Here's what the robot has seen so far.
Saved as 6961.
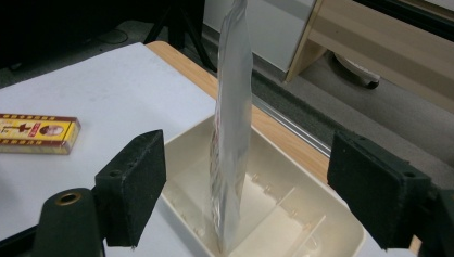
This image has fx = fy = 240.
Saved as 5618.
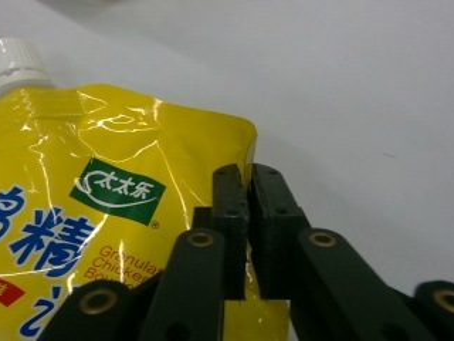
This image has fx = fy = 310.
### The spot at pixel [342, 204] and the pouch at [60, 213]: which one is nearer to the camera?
pouch at [60, 213]

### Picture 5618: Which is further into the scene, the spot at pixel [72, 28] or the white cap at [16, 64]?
spot at pixel [72, 28]

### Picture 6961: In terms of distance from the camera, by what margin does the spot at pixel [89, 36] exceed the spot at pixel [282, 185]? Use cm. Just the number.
115.8

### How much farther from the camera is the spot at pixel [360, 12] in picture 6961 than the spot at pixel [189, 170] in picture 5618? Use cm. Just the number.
99.0

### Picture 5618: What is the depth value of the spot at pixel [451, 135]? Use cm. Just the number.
15.7

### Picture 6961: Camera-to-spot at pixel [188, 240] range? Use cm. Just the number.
30.5

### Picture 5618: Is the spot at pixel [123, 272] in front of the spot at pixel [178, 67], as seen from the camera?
Yes.

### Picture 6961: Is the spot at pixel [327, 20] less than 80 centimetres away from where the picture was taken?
No.

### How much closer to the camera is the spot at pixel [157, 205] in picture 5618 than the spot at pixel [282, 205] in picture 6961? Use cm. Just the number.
23.3

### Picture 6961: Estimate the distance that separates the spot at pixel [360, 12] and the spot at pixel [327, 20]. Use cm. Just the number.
15.7

